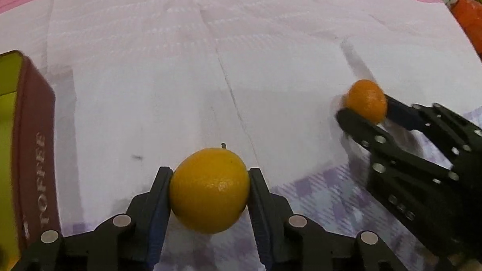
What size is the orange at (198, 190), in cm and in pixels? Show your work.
True span ≈ 3.4 cm
Edge pixels: (169, 190), (249, 190)
Span in pixels = 249 − 169 = 80 px
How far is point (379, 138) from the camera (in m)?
0.137
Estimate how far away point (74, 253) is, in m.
0.061
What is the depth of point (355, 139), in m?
0.156
